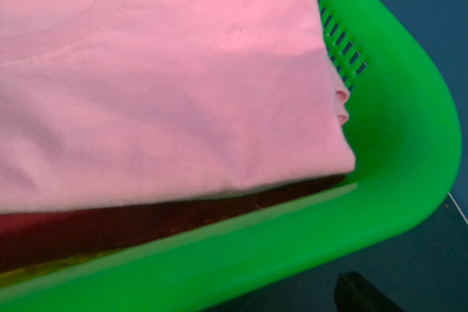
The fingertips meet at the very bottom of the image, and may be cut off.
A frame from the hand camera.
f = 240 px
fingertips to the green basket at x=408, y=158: 3.0 inches right; 1.8 inches up; 1.0 inches forward
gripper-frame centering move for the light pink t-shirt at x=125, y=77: 1.8 inches left; 2.7 inches up
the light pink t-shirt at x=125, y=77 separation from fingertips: 4.0 inches
